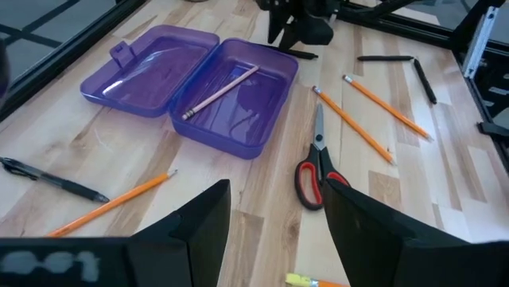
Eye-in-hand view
- In the image from the wrist camera, what shift lines the gripper up on the lid seen at (133, 86)? Round it. Write numbers in words.
- twenty centimetres left; one centimetre up
- In the image from the wrist camera, what shift lines the gripper up on the orange pencil seen at (64, 230)? Round it. Write numbers in words.
- twenty-one centimetres left; twelve centimetres down
- how much distance between gripper fingers and the scissors seen at (316, 163)
Round it. Write numbers in words.
- twenty-six centimetres
- Determine the axial distance between the fingertips and the orange pencil seen at (64, 230). Round it. Write numbers in words.
- twelve centimetres
- Forward distance along the approach axis, fingertips to the lid seen at (133, 86)? Round it. Write numbers in words.
- thirty-one centimetres
